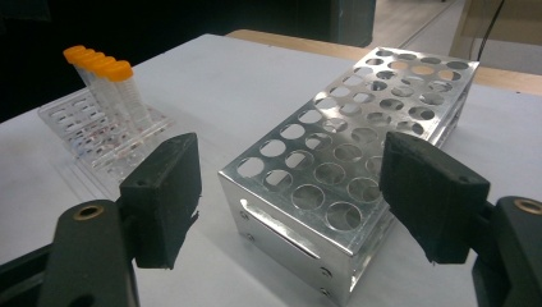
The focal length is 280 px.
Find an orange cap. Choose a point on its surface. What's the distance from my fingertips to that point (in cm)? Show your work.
Where the fingertips would meet: pixel (292, 169), depth ≈ 11.2 cm
Orange cap: pixel (119, 72), depth ≈ 23.4 cm
Forward = object depth − fingertip depth = 23.4 − 11.2 = 12.2 cm
Right of the fingertips ≈ -13.7 cm
Down from the fingertips ≈ -7.5 cm
Straight-line distance = √(forward² + right² + down²) = √(12.2² + (-13.7)² + (-7.5)²) = 19.8 cm
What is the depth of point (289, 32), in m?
1.409
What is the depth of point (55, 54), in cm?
72.6
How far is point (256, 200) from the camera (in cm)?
17.4
